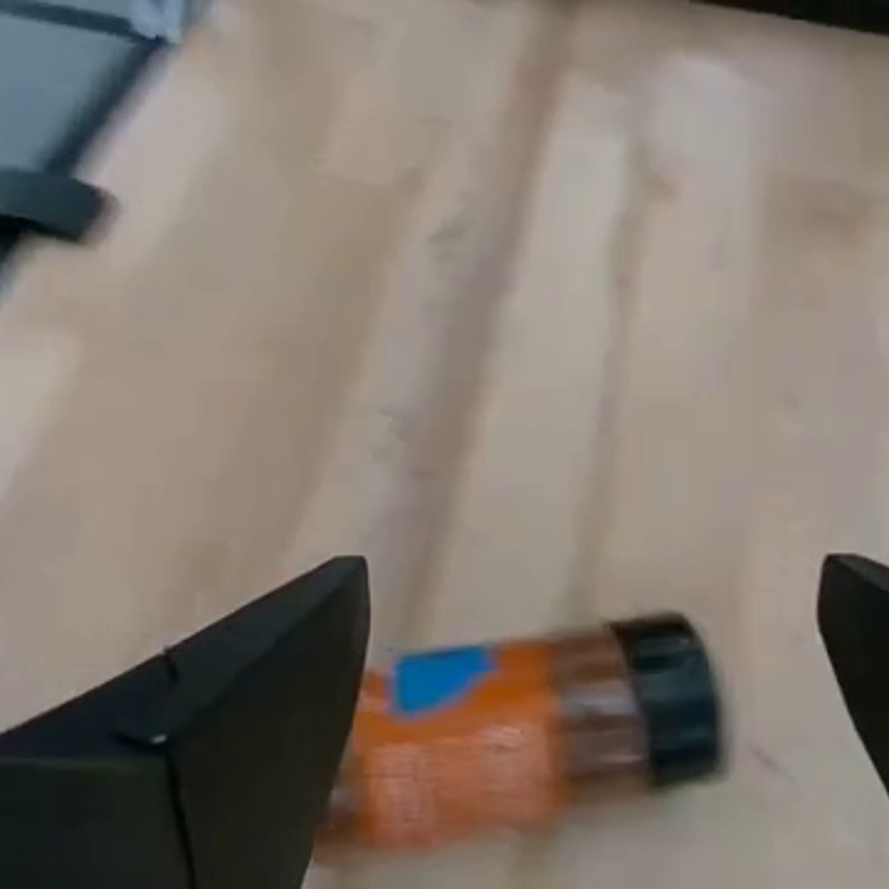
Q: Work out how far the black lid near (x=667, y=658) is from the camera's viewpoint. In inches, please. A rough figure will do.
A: Roughly 7 inches
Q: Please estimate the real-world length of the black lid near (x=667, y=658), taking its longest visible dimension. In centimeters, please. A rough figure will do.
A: Roughly 4 centimeters
